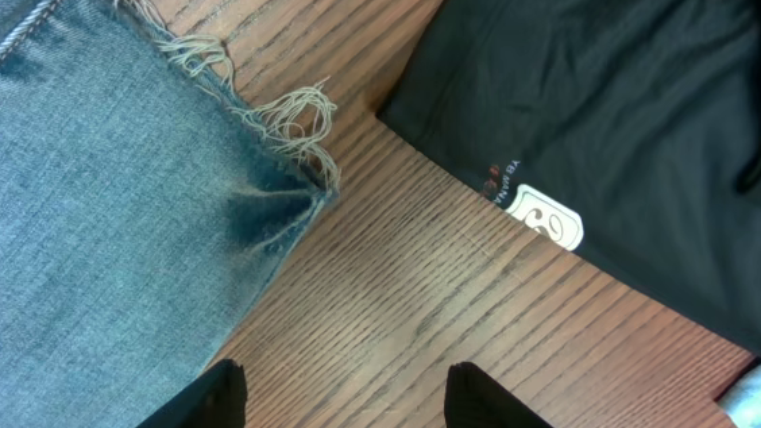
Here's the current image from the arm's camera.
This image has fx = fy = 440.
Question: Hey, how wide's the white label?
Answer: 0.5 inches.

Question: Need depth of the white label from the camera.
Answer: 6.9 inches.

